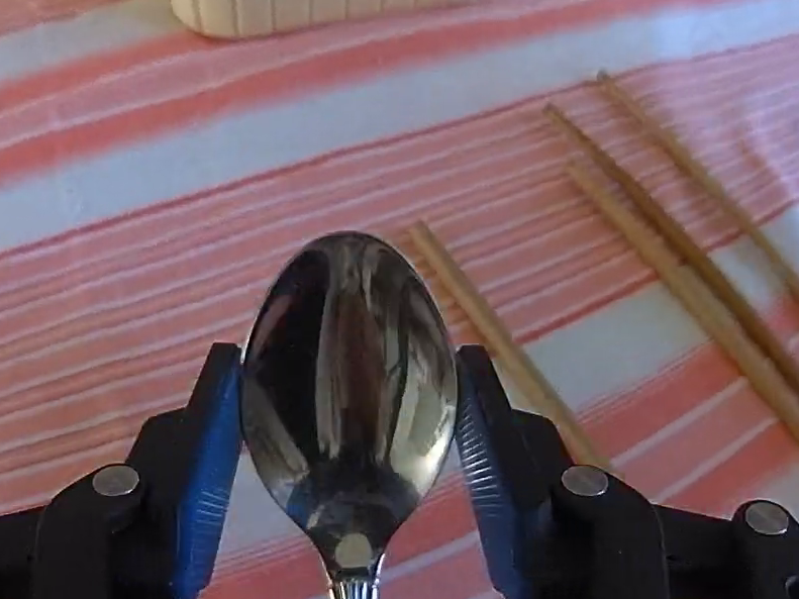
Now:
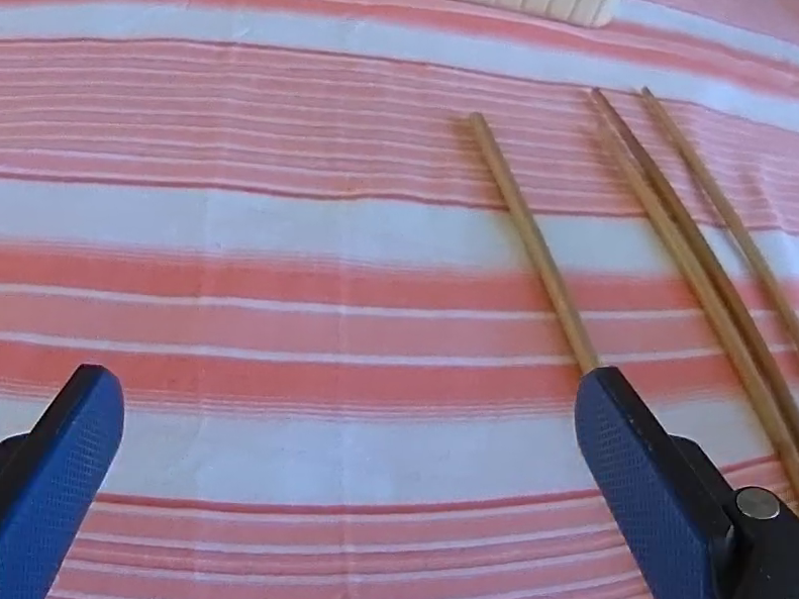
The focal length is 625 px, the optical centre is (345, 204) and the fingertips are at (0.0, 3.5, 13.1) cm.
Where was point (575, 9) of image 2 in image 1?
out of view
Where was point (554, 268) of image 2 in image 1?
[568, 415]
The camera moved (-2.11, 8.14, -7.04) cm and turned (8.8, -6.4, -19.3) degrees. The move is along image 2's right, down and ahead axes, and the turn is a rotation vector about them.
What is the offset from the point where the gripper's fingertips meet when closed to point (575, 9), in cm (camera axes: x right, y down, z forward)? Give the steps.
Same point in image 1: out of view, so can't triangulate
Depth by eye: about 31.7 cm
Right of the camera: about 12.7 cm
Down from the camera: about -10.8 cm
Offset = (right, down, depth) - fingertips = (12.7, -10.8, 31.7) - (0.0, 3.5, 13.1) = (12.7, -14.3, 18.6) cm
Would the fingertips close on that exact spot? no
